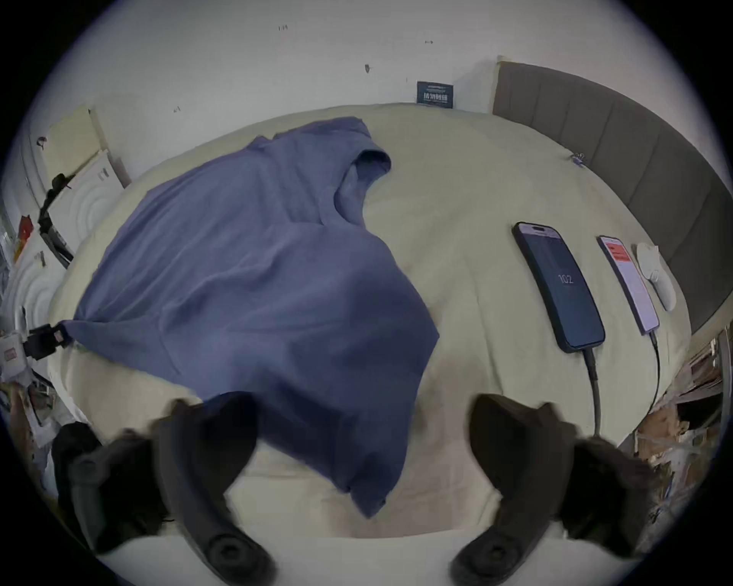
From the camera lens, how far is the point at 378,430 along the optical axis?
0.338 ft

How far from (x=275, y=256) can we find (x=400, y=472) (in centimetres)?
18.1

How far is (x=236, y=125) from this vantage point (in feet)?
2.324

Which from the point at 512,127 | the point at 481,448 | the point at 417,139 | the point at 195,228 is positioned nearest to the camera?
the point at 481,448

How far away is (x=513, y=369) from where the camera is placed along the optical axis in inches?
4.85

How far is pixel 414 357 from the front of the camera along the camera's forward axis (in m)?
0.125

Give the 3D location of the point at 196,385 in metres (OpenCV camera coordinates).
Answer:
(-0.120, 0.065, 0.113)

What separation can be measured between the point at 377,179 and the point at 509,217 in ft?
0.544

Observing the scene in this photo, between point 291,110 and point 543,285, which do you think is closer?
point 543,285

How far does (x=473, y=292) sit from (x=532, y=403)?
0.315 feet

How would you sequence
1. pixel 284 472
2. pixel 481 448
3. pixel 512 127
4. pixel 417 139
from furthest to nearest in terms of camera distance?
pixel 512 127
pixel 417 139
pixel 284 472
pixel 481 448

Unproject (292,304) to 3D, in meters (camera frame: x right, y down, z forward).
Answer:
(-0.053, 0.008, 0.150)

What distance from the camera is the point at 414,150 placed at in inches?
11.89

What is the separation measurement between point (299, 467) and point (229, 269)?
16.5cm

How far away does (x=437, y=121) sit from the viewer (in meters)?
0.438

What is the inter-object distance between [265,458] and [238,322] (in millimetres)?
99

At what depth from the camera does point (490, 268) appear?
0.169m

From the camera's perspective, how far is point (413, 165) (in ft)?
0.883

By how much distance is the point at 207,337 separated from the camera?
0.139 metres

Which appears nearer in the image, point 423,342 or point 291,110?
point 423,342

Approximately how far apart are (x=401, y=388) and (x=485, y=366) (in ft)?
0.199

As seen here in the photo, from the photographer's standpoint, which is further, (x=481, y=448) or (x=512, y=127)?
(x=512, y=127)

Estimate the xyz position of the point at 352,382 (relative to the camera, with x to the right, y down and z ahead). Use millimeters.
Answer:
(-8, 52, 119)
